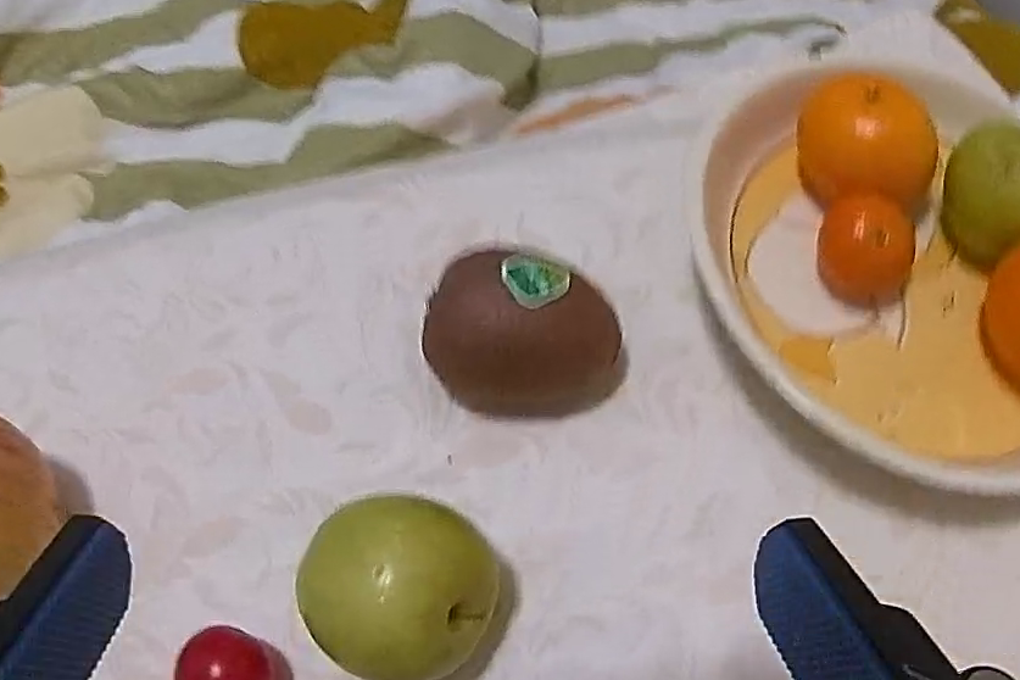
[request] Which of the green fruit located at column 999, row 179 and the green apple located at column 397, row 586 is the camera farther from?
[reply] The green fruit
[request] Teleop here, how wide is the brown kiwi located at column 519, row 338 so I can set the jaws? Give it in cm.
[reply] 6 cm
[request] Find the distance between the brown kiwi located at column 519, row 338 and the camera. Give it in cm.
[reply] 23 cm
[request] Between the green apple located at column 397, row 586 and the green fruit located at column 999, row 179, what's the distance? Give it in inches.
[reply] 10 in
